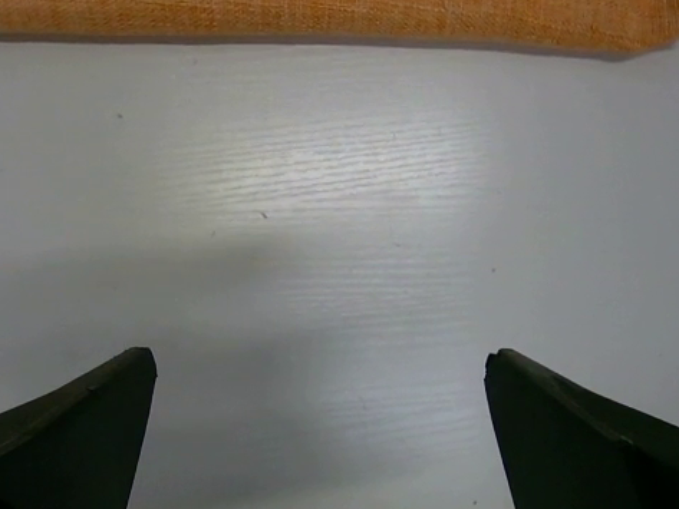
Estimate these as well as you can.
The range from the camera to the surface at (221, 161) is 0.256 meters.
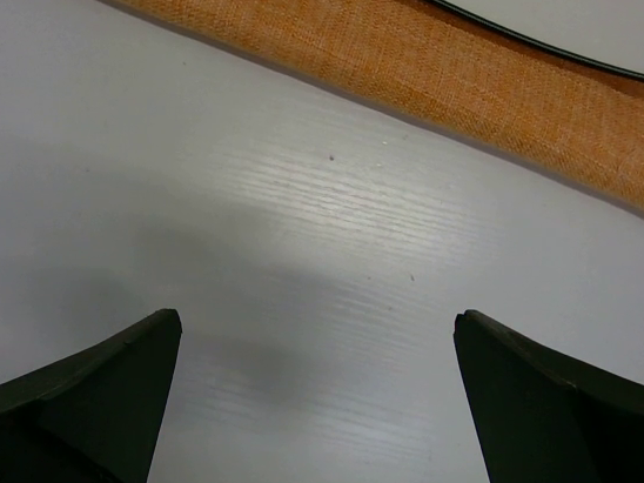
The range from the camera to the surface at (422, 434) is 0.252 meters.
